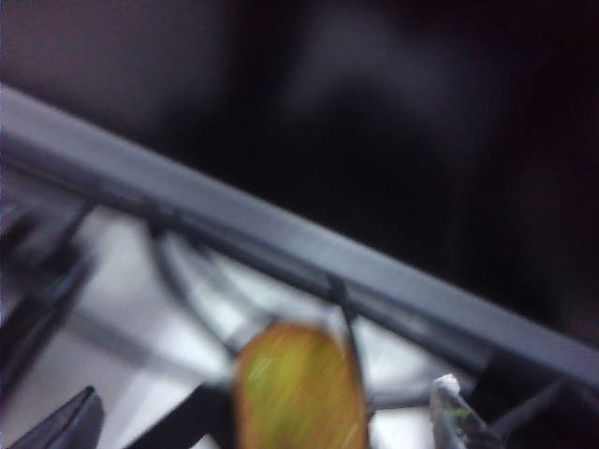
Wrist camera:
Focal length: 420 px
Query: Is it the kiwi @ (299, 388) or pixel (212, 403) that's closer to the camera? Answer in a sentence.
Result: Of the kiwi @ (299, 388) and pixel (212, 403), the shallower in depth is the kiwi @ (299, 388).
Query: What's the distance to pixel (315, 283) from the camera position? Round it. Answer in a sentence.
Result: The scene depth at pixel (315, 283) is 25 cm.
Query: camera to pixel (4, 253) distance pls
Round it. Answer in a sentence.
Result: The distance between the lens and pixel (4, 253) is 17 cm.
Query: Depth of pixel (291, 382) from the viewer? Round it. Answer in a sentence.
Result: Pixel (291, 382) has a depth from the camera of 17 cm.
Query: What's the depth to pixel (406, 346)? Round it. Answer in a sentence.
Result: In camera coordinates, pixel (406, 346) has a depth of 26 cm.
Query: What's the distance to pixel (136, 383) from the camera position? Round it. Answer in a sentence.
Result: The range from the camera to pixel (136, 383) is 21 cm.
